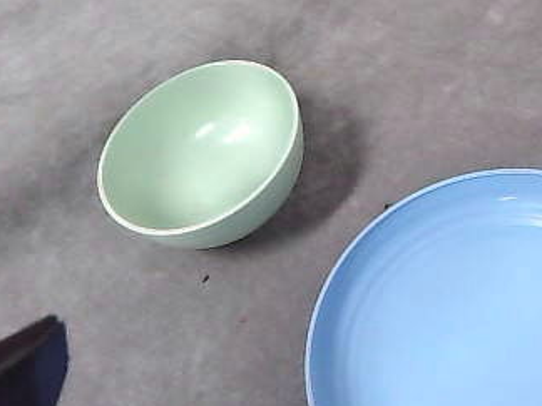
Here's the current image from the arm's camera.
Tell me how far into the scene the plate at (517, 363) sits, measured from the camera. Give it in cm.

37.2 cm.

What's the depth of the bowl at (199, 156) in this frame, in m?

0.530 m.

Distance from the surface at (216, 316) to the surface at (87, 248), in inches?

4.8 in.

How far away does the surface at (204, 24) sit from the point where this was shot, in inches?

24.5 in.

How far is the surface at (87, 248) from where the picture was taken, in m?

0.533 m.

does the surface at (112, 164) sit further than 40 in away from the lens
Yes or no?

No.

